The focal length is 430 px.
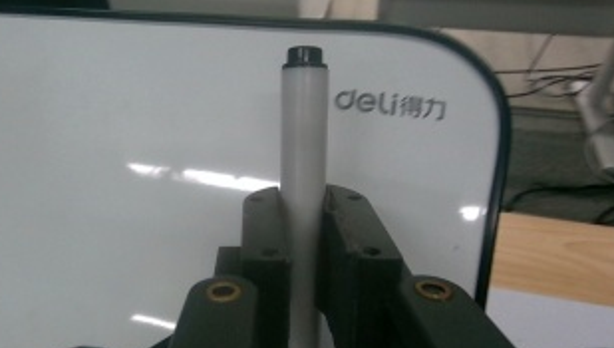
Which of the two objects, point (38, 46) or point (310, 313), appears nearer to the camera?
point (310, 313)

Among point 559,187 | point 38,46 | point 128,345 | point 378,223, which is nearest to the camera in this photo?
point 378,223

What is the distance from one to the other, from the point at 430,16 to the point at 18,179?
160.6 cm

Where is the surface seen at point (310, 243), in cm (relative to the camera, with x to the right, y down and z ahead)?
(0.1, 1.5, 9.4)

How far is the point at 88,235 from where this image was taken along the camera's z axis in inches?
5.15

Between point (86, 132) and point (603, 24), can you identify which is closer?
point (86, 132)

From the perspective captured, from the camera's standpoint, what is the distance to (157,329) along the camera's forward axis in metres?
0.12

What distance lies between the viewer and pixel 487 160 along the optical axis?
0.387 feet

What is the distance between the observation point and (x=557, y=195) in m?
1.43

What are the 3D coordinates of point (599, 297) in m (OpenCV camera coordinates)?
(0.211, 0.090, 0.330)

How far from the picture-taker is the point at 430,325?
6.3 cm

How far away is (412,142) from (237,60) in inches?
2.22

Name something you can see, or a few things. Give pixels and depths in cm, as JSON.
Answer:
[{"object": "pen", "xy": [301, 160], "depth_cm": 9.1}]

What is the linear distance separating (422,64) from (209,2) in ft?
4.89

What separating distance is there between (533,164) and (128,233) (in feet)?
5.33

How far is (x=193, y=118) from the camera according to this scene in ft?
0.43

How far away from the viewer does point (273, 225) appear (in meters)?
0.09

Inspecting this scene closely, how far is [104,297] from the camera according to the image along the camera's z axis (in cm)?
12.7
